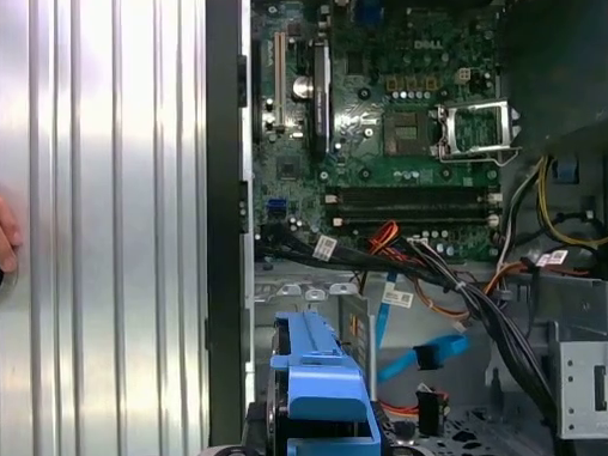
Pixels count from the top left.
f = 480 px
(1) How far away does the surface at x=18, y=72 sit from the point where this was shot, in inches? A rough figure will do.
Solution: about 17 inches
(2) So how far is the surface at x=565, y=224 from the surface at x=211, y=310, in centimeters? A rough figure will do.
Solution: about 36 centimeters
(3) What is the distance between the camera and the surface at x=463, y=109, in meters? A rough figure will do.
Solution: about 0.45 meters
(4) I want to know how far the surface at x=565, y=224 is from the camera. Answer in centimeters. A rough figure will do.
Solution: about 46 centimeters
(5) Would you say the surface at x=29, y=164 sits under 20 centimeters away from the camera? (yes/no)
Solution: no
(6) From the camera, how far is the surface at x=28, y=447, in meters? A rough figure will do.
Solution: about 0.43 meters
